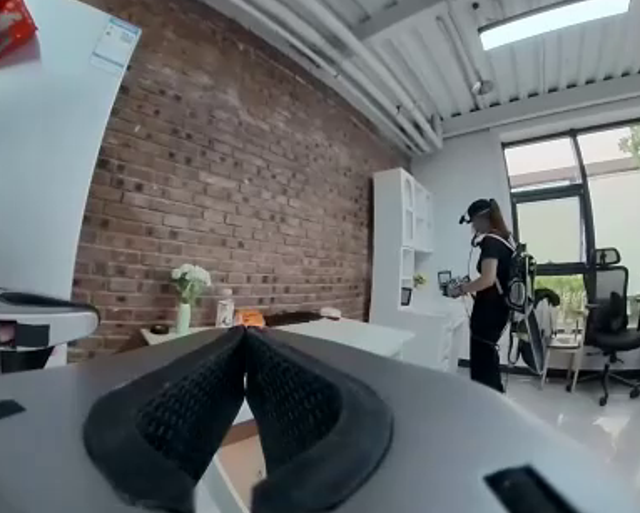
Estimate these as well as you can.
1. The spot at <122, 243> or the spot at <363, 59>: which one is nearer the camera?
The closer one is the spot at <122, 243>.
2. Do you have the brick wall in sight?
yes
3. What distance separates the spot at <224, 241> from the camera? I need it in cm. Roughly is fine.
Somewhere near 117 cm.
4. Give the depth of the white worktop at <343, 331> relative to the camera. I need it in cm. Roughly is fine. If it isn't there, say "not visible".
Roughly 137 cm.
